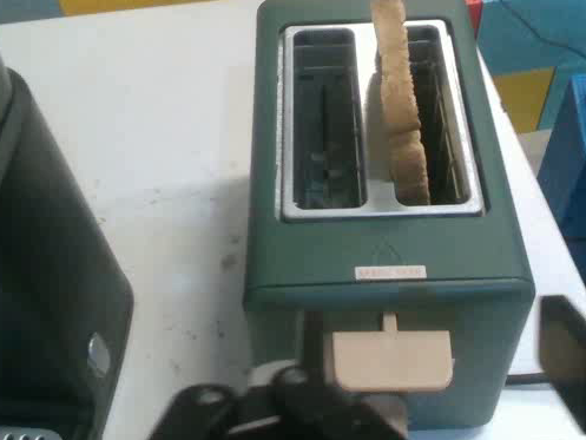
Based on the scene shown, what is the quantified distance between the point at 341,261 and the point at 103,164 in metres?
0.311

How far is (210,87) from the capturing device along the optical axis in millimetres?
615

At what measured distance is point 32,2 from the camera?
3.109 ft

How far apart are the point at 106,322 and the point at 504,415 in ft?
0.795

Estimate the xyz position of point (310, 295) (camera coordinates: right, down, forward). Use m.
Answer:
(0.007, 0.032, 0.302)

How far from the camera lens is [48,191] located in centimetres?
35.9

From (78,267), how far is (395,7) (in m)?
0.215

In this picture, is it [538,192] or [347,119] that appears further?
[538,192]

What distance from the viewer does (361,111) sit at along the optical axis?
14.51 inches

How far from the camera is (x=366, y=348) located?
0.303 metres

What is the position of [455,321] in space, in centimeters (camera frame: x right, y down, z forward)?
(7.2, 4.5, 31.5)

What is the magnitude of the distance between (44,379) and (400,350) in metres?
0.204

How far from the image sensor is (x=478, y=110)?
0.366 meters

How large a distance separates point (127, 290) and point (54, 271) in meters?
0.109

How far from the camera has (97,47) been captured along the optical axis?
0.652 m

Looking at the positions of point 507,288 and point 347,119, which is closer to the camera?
point 507,288

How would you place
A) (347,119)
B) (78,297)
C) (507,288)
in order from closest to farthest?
(507,288)
(78,297)
(347,119)

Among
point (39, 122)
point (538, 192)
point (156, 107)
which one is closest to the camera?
point (39, 122)

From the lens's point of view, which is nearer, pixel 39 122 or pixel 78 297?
pixel 39 122

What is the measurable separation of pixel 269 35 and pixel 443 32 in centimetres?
9.9

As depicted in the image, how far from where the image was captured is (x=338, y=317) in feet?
1.018

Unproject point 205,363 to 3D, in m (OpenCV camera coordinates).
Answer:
(-0.055, 0.091, 0.452)

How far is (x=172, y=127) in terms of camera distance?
23.06 inches
